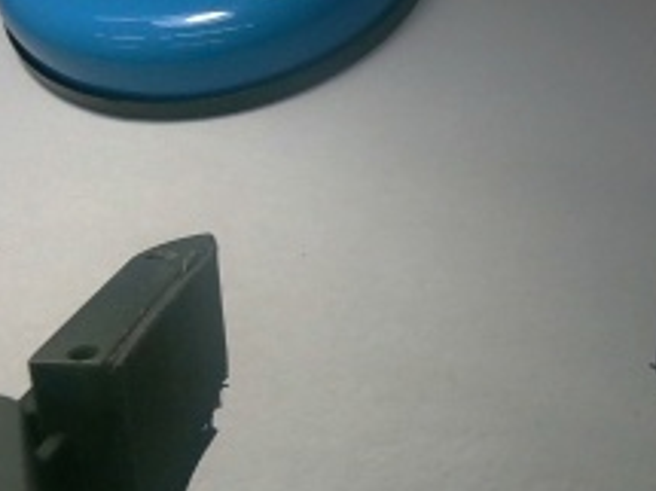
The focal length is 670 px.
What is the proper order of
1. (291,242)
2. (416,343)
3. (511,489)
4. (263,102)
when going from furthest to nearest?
(263,102)
(291,242)
(416,343)
(511,489)

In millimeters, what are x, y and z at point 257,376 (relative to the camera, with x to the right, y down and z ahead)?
(-15, 29, 145)

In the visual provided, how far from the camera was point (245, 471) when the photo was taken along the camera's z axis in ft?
0.439

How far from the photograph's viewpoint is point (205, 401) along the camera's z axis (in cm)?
9.1

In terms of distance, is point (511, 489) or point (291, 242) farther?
point (291, 242)

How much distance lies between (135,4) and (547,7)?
0.117 m

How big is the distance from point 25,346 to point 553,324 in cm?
12.1

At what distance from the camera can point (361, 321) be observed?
14.8 cm

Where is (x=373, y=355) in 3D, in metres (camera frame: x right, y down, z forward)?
(0.010, 0.024, 0.143)

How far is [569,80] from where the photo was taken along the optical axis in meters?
0.178

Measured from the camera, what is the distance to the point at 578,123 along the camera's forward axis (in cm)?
16.9

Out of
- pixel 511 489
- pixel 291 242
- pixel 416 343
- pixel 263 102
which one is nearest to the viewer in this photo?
pixel 511 489

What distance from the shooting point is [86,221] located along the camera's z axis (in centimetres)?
18.0

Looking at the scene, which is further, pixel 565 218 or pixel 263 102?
pixel 263 102

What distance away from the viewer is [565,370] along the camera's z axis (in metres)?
0.133

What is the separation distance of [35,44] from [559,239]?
0.156 metres

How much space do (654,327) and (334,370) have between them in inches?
2.73

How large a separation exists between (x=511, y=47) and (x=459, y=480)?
0.407 feet

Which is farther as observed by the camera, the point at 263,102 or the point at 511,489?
the point at 263,102

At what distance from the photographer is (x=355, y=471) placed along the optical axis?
5.11 inches

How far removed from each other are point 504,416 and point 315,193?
0.242ft

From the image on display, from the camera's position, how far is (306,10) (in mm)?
182

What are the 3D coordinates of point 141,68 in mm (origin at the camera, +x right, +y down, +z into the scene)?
(-49, -47, 186)
